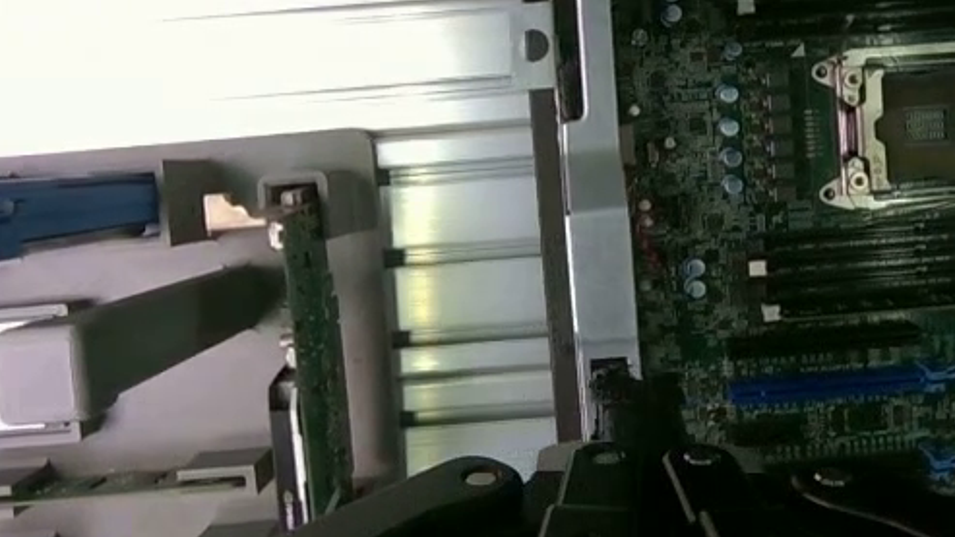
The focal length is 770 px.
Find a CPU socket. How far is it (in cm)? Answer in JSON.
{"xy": [926, 111], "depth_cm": 34.9}
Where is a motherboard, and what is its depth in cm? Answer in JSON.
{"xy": [921, 152], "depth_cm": 35.0}
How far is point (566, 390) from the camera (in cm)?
35.7
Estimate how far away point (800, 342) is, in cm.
35.2
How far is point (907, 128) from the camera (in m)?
0.349
